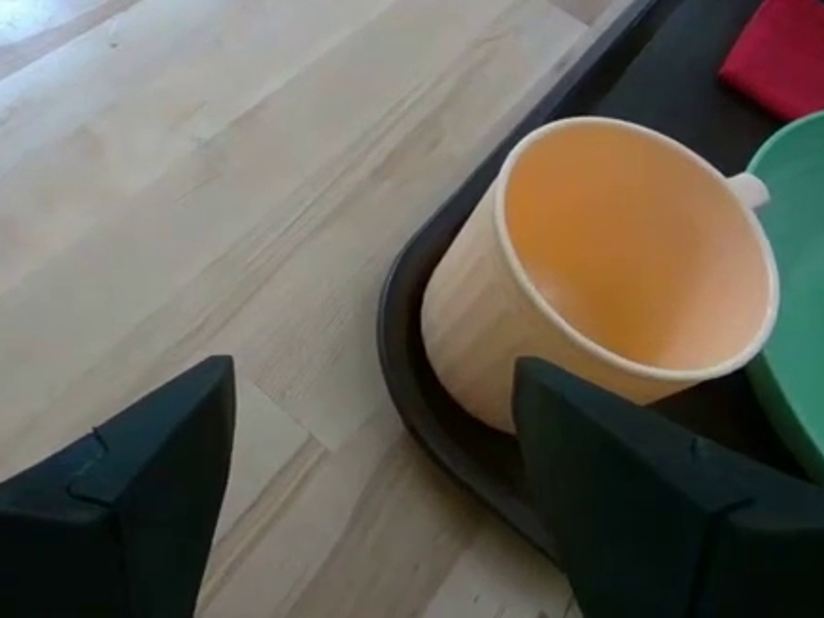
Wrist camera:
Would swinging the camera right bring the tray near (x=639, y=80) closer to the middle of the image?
yes
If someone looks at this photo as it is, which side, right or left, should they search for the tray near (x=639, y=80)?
right
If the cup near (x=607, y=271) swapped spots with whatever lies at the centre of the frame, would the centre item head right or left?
right
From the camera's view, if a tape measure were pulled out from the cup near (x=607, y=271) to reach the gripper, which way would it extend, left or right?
left
